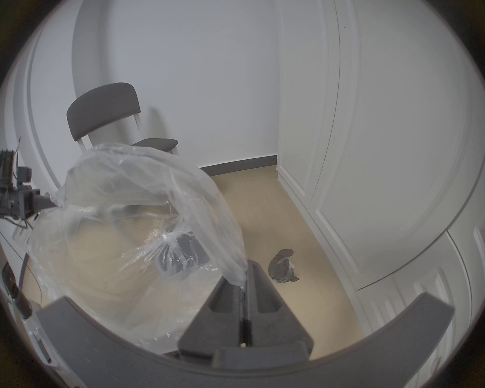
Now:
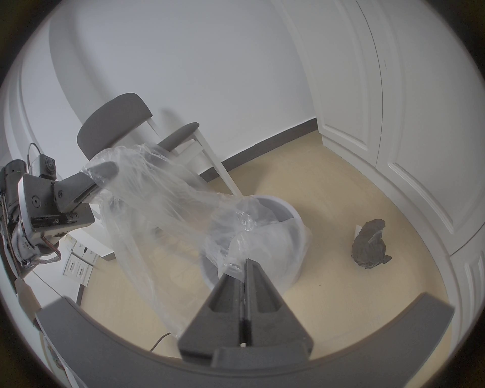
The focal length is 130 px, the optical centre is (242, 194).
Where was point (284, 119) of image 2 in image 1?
[252, 149]
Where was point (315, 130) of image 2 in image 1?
[274, 165]
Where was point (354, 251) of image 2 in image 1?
[269, 267]
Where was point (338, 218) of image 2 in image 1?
[268, 241]
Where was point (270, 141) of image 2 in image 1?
[236, 163]
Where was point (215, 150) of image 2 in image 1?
[186, 158]
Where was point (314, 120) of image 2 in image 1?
[275, 156]
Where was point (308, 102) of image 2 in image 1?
[277, 140]
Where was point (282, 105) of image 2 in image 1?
[254, 137]
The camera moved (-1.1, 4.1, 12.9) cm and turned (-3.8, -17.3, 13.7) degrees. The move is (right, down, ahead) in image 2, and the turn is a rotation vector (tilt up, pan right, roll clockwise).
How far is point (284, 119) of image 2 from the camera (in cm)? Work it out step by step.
Same point in image 1: (252, 149)
Lens distortion: too large to triangulate
Depth ~ 76.1 cm
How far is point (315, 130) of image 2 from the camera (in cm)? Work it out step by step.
Same point in image 1: (274, 165)
Lens distortion: too large to triangulate
Depth ~ 81.6 cm
